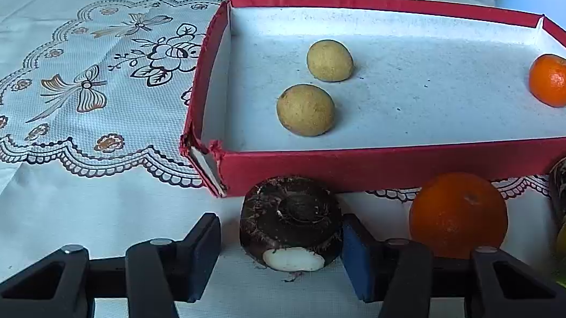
Input: If you counted objects on each side of the photo's vertical midline, which side's count, left or right, would leave out the red-rimmed white cardboard tray at column 437, row 97?
a) right
b) left
Output: b
Input: Laying a cloth over one half of the frame, left or right, which half leaves the part of the red-rimmed white cardboard tray at column 437, row 97 uncovered?
a) right
b) left
Output: b
